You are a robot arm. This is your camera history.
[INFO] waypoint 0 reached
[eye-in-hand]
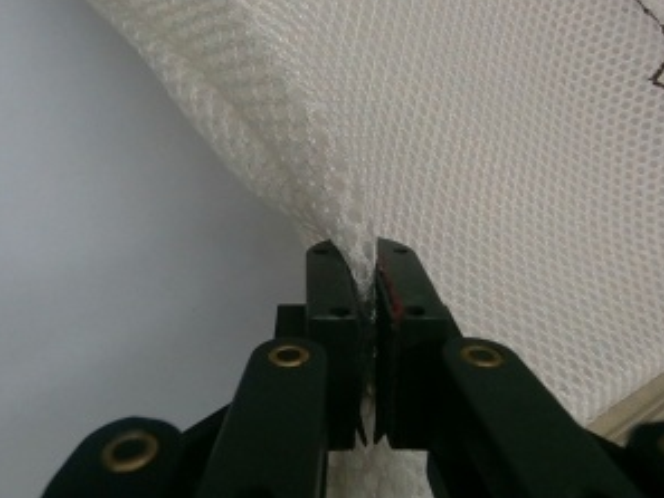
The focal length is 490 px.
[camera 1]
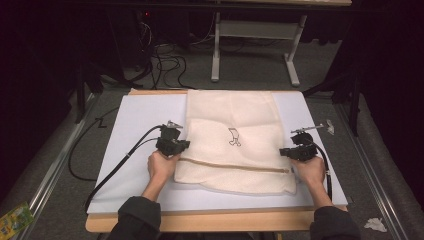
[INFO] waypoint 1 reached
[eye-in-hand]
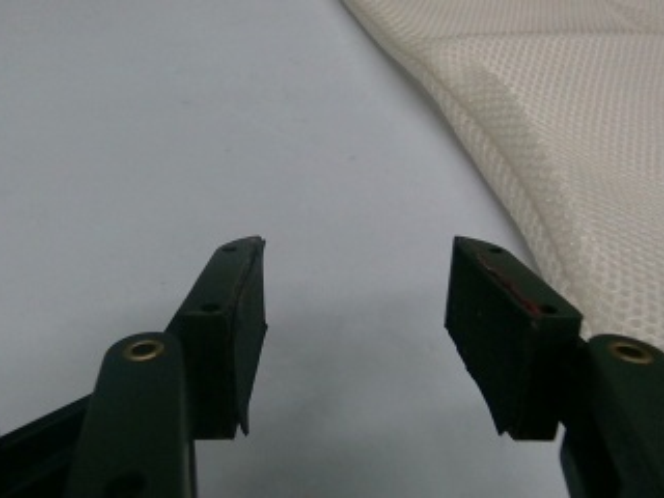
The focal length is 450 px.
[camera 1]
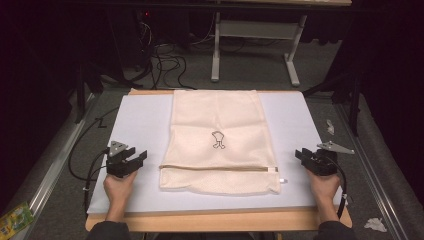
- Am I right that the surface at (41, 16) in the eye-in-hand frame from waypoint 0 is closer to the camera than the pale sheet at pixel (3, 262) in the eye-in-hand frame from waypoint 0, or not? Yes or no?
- no
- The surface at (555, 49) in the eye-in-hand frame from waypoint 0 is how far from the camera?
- 8.5 in
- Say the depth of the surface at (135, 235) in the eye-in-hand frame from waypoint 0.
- 6.0 in
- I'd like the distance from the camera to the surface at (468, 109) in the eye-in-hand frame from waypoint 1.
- 8.2 in
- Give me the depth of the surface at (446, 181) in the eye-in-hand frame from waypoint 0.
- 7.2 in
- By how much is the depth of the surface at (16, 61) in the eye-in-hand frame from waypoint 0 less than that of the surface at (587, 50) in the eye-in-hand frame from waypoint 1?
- 2.6 in
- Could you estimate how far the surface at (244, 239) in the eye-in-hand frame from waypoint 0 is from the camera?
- 6.3 in
